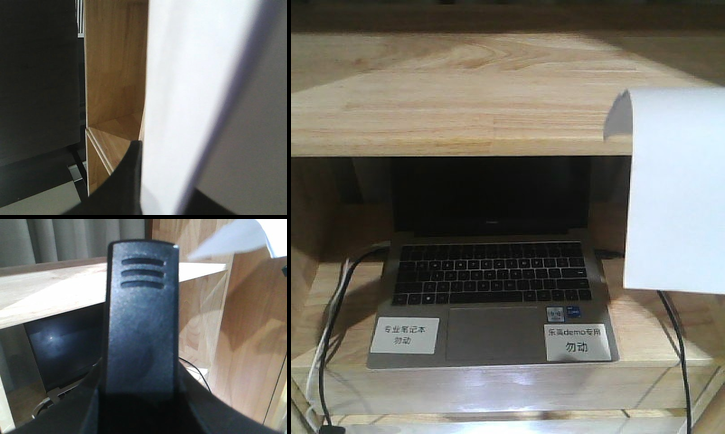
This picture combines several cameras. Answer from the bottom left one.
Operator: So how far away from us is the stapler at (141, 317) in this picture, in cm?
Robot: 8.2 cm.
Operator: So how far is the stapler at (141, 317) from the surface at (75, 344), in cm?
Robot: 60.1 cm.
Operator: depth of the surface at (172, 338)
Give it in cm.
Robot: 8.3 cm.
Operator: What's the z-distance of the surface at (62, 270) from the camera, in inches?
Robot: 19.0 in.
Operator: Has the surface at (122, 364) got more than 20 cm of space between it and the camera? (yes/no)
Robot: No.
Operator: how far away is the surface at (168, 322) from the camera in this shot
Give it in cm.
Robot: 8.3 cm.
